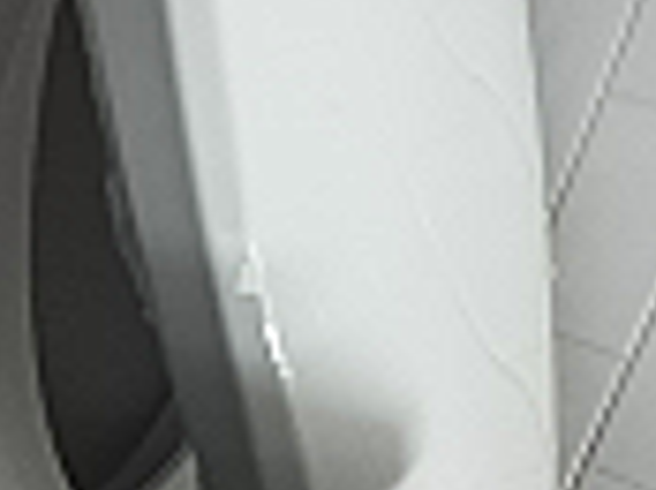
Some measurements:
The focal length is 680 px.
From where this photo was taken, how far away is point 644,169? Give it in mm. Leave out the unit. 482
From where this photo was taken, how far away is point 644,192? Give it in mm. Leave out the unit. 484
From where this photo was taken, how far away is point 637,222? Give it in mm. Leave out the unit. 487
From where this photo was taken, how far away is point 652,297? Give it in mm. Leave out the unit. 490
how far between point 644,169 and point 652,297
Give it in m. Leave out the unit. 0.093
